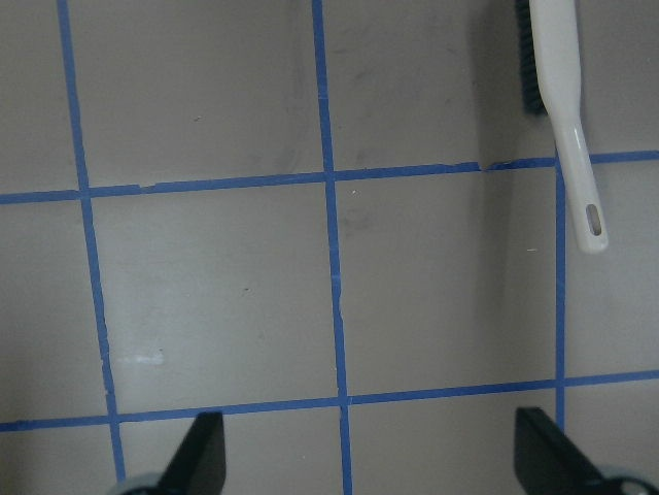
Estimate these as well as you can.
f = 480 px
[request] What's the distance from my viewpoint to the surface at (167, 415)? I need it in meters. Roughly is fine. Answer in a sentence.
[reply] The z-distance from the camera to the surface at (167, 415) is 0.51 m.
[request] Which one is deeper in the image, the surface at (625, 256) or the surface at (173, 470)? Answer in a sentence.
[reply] Of the surface at (173, 470) and the surface at (625, 256), the one farther from the camera is the surface at (625, 256).
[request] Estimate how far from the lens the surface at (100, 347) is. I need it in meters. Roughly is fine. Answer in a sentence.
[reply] Looking through the camera, the surface at (100, 347) is about 0.49 m away.
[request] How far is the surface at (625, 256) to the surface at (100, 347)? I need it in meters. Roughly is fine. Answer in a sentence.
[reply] The actual distance between the surface at (625, 256) and the surface at (100, 347) is close to 0.56 m.
